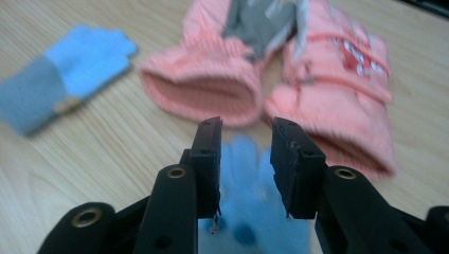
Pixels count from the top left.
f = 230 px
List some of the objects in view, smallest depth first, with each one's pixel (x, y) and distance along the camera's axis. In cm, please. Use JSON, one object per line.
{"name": "black object", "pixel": [351, 215], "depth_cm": 6.5}
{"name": "blue knit glove", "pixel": [253, 219], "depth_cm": 14.4}
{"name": "pink winter glove", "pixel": [219, 60], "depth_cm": 16.5}
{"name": "pink winter glove", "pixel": [336, 73], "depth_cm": 17.4}
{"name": "blue knit glove", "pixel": [56, 82], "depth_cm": 19.3}

